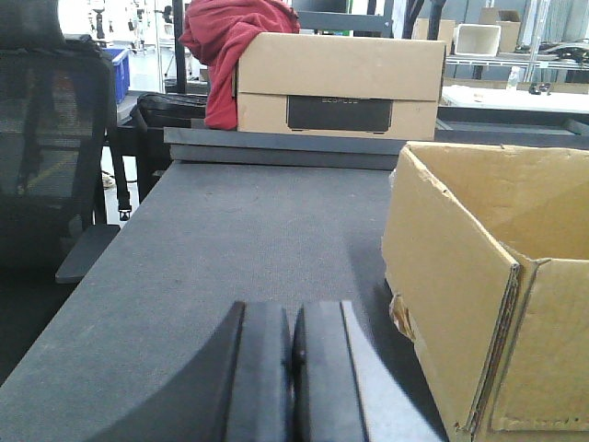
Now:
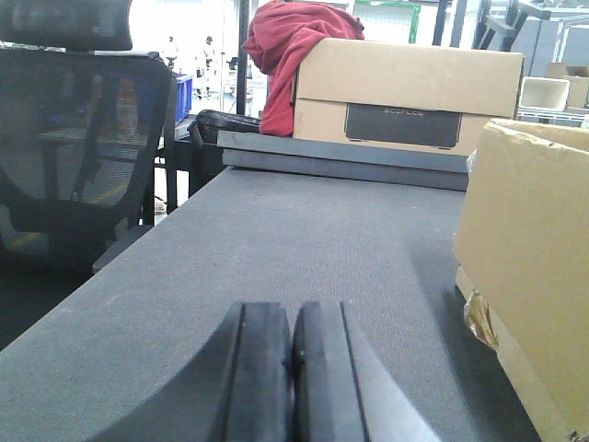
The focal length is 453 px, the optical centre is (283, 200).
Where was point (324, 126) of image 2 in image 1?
[266, 118]
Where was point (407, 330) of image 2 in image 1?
hidden
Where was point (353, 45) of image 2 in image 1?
[289, 39]
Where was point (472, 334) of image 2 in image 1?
[396, 328]
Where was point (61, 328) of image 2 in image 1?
[47, 366]
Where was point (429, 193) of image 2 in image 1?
[366, 177]
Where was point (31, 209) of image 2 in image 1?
out of view
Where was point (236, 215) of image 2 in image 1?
[191, 221]
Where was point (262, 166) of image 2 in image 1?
[210, 158]
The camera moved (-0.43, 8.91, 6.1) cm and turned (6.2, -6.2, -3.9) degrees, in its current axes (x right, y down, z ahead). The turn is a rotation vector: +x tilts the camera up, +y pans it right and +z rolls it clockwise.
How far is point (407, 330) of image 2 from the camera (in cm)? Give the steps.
In image 1: hidden, so can't triangulate
Depth by eye ~ 43.9 cm
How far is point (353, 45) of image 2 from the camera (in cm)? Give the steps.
In image 1: (289, 39)
Lens distortion: small
With the camera's turn undone = (289, 39) rotated by (-6.2, 6.2, 3.9) degrees = (346, 94)
Shift in y = 94 - 45 = 49 px
Pixels from centre = 94 - 200 = -106 px
Depth = (focal length * move down - pixels from centre * move ahead) / shift = (453 * 8.91 - (-106) * 6.1) / 49 = (4036.23 - (-646.6)) / 49 = 4682.83 / 49 = 95.6 cm
